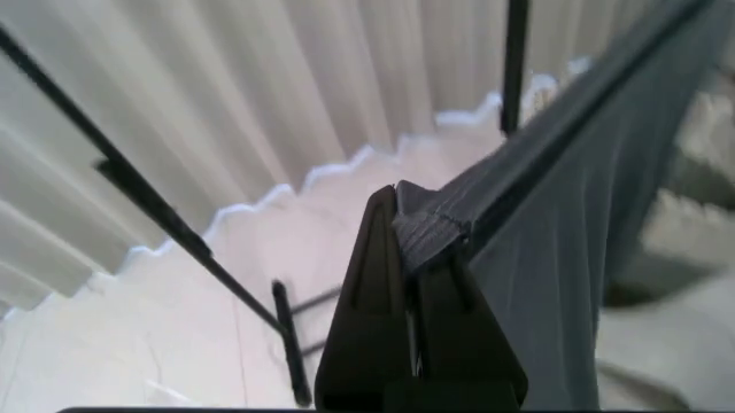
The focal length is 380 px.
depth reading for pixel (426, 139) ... 1.53 m.
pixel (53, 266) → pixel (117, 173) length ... 1.13 m.
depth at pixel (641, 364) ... 0.87 m.
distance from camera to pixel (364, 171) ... 1.50 m.
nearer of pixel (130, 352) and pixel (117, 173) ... Pixel (117, 173).
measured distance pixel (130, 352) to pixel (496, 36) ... 1.68 m.
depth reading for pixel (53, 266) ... 1.36 m.
